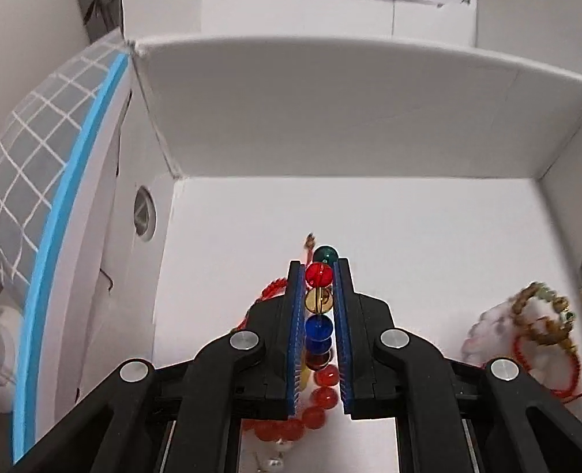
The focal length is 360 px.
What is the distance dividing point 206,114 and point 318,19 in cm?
23.4

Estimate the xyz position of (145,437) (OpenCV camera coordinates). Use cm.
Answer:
(-3.0, 4.2, 6.0)

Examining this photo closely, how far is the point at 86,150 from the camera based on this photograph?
13.0 centimetres

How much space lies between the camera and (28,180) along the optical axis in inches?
10.26

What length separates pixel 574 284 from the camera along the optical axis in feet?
0.73

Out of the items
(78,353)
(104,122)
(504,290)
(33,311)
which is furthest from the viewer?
(504,290)

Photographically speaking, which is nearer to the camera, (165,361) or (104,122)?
(104,122)

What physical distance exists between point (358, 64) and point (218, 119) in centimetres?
9.3

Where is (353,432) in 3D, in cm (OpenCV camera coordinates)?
(3.4, 11.7, 18.4)

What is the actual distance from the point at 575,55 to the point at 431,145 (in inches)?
6.40

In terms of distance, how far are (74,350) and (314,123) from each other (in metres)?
0.19

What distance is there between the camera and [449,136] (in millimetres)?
228

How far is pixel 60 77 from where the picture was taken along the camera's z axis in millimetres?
329

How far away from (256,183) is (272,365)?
0.20m

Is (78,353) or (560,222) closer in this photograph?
(78,353)

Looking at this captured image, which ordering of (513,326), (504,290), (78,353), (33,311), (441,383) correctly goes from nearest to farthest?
(441,383)
(33,311)
(78,353)
(513,326)
(504,290)

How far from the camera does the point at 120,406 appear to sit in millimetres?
60

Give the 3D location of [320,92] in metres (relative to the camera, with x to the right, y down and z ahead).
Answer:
(0.017, -0.085, 0.196)

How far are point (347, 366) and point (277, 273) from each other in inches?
6.22

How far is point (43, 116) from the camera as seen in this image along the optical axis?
0.29m

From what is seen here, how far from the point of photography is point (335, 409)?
0.19 m

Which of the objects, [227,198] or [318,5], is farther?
[318,5]

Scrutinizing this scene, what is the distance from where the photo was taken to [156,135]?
0.22 meters
